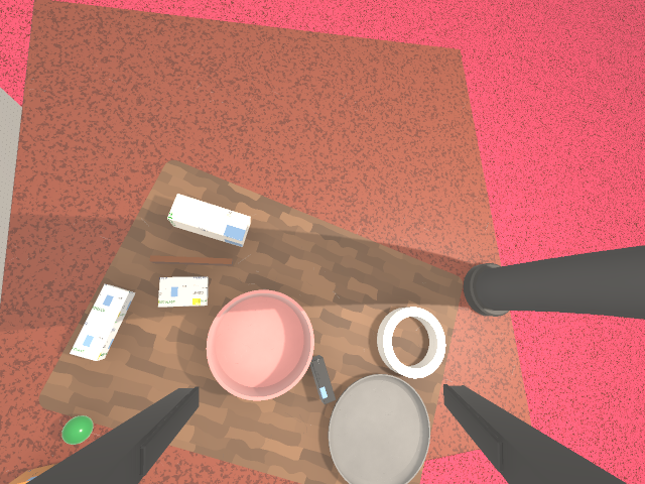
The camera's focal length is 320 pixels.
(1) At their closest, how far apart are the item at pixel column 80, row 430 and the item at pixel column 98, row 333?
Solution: 2.5 inches
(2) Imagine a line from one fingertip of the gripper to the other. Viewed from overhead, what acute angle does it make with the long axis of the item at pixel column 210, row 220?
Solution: 15°
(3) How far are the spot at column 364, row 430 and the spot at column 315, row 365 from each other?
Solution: 4.8 inches
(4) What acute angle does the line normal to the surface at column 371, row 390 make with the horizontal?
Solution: 90°
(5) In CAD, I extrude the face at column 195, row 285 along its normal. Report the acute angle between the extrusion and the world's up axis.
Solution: 0°
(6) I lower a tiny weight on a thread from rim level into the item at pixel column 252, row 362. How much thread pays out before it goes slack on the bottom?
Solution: 1.6 inches
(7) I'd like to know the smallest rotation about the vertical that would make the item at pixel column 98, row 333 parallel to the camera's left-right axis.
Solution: 72°
